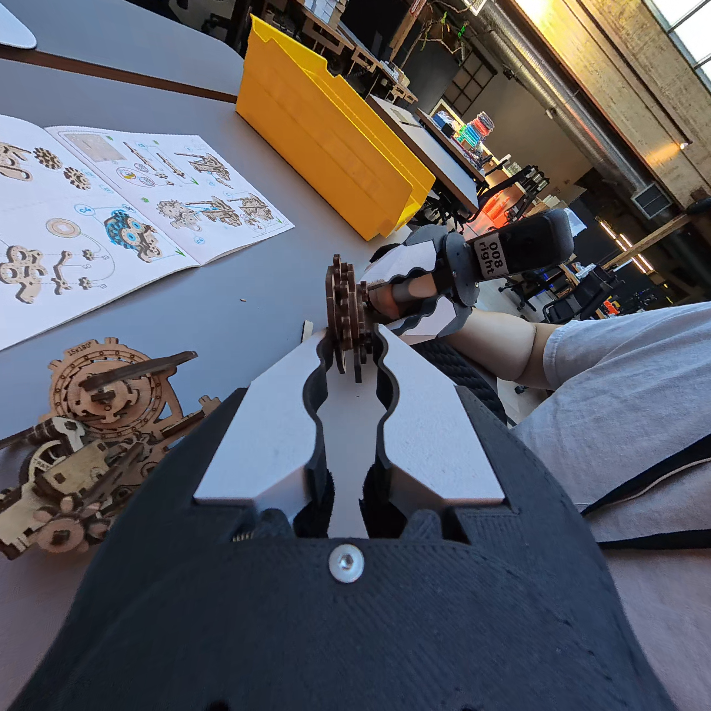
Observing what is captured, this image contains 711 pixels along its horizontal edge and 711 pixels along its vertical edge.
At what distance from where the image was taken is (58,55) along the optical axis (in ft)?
0.886

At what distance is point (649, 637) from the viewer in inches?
7.43

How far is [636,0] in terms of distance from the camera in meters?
4.485

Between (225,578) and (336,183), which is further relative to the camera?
(336,183)

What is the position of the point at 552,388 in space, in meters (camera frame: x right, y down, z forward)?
(0.288, 0.048, 0.437)

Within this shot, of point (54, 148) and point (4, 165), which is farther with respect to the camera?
point (54, 148)

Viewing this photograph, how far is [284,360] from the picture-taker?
0.108 m

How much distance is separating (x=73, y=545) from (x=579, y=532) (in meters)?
0.124

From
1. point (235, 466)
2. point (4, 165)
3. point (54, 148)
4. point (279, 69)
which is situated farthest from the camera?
point (279, 69)

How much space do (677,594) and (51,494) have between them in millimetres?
337

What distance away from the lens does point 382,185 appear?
0.405 metres

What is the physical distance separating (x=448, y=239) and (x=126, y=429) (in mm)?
273

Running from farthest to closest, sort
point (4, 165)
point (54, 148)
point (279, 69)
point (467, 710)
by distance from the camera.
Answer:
point (279, 69) > point (54, 148) > point (4, 165) > point (467, 710)

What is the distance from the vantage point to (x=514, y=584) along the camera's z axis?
4.7cm

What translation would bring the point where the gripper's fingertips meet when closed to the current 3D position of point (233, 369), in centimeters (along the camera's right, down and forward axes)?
(-8.4, 2.4, 5.4)

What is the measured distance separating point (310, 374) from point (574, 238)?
5.992m

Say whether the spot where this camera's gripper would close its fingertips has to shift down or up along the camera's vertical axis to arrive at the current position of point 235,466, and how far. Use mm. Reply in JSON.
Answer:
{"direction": "down", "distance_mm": 41}

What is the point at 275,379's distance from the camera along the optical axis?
99mm

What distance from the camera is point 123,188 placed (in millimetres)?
231

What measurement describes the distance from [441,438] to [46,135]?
1.088ft

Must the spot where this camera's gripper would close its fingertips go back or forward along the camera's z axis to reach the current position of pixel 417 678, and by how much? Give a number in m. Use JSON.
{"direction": "back", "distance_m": 0.114}

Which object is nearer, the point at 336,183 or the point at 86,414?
the point at 86,414

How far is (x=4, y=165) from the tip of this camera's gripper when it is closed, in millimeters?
233

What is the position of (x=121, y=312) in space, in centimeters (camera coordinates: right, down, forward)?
(-14.2, -2.6, 18.1)

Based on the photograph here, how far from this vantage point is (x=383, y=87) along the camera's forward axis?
192.78 inches

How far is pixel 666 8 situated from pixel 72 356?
26.763 feet

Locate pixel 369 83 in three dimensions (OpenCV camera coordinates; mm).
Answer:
(209, -3980, 4365)
